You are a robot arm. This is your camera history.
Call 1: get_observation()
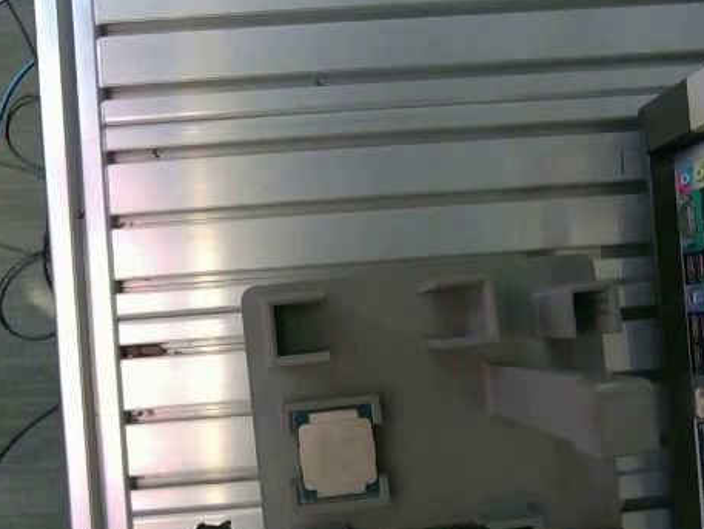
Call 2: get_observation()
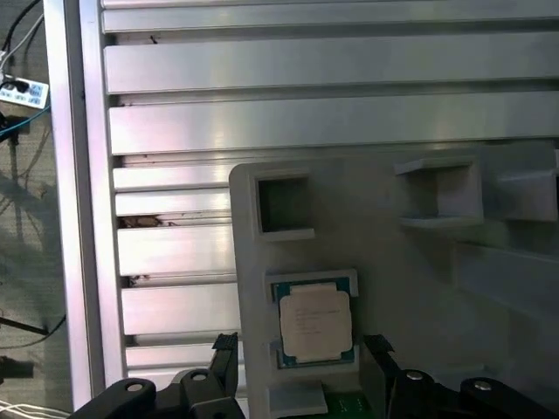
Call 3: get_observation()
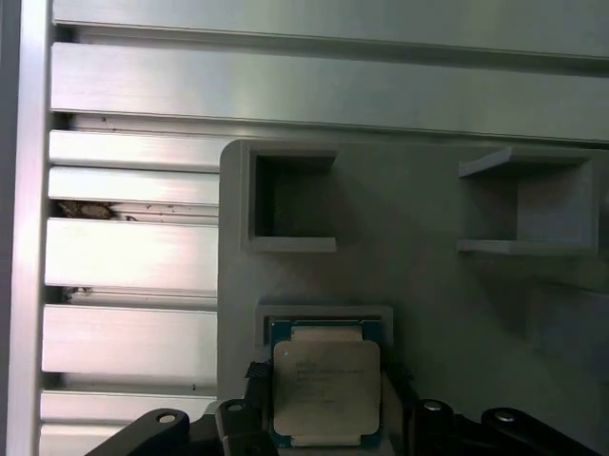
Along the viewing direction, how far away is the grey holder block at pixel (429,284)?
Approx. 16.8 cm.
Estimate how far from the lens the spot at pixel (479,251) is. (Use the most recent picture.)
Approx. 15.2 cm.
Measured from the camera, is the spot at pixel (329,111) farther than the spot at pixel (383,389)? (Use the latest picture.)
Yes.
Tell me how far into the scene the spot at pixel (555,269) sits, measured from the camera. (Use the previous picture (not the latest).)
Approx. 14.5 cm.
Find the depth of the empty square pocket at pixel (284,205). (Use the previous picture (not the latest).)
Approx. 22.2 cm.
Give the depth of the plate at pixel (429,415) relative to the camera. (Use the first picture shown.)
Approx. 36.6 cm.
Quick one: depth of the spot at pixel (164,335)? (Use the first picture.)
Approx. 36.1 cm.
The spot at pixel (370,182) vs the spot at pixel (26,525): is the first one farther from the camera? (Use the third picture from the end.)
No.
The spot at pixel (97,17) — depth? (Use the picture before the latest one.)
Approx. 22.0 cm.
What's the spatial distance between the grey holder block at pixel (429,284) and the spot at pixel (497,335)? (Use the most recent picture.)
Approx. 4.0 cm.
